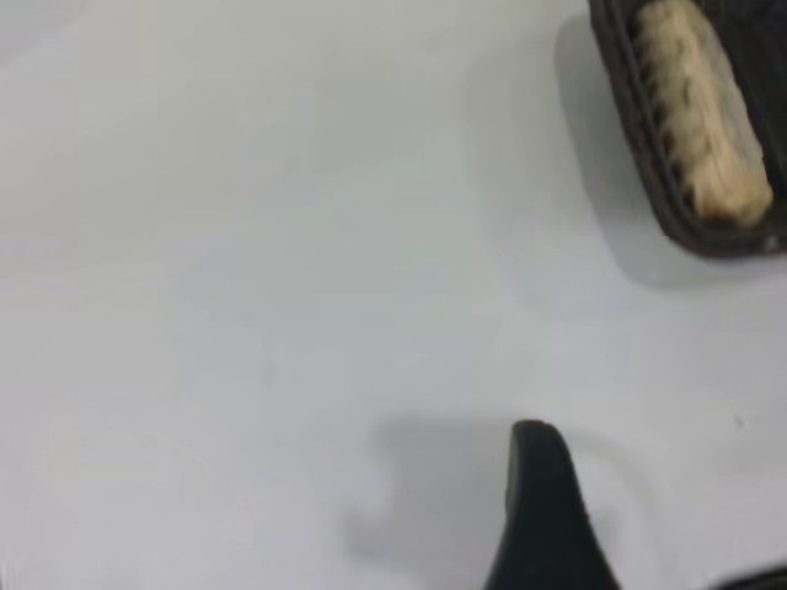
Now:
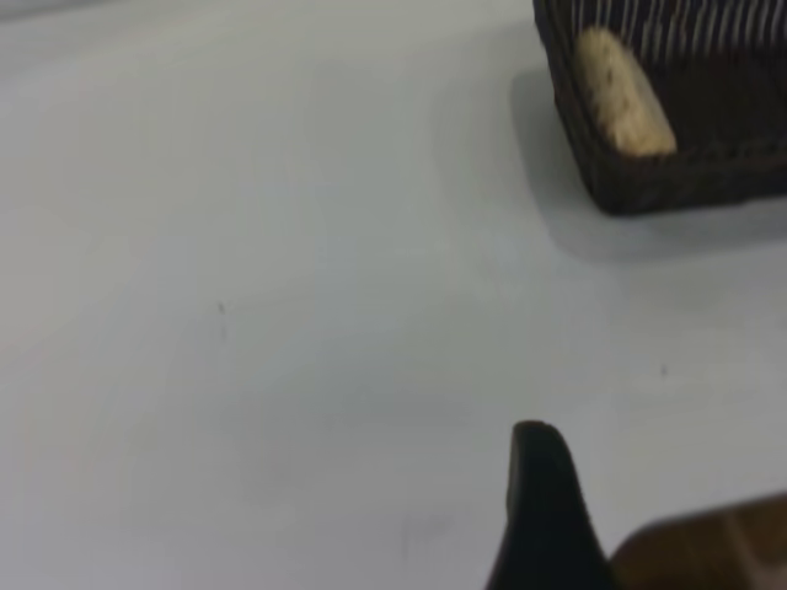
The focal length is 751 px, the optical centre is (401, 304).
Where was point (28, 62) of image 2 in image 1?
out of view
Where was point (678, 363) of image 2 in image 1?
[755, 412]
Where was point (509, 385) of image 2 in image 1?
[576, 449]
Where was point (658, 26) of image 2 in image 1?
out of view
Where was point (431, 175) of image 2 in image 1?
[470, 187]
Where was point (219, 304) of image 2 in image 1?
[262, 373]
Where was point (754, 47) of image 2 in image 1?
out of view
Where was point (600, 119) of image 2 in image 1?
[674, 157]
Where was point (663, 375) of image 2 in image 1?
[739, 427]
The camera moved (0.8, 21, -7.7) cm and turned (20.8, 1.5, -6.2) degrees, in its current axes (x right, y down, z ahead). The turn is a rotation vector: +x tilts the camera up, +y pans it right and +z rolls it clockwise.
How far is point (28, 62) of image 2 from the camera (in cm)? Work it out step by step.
Same point in image 1: out of view, so can't triangulate
Depth ~ 66.8 cm
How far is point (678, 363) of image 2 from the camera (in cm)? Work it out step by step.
Same point in image 1: (755, 412)
Lens distortion: small
Without the rotation = (755, 412) rotated by (-20.8, -1.5, 6.2) degrees = (748, 760)
Shift in y = 760 - 363 = 397 px
Pixels from centre = 760 - 304 = 456 px
Depth = (focal length * move down - pixels from centre * move ahead) / shift = (751 * 21 - 456 * (-7.7)) / 397 = (15771 - (-3511.2)) / 397 = 19282.2 / 397 = 48.6 cm
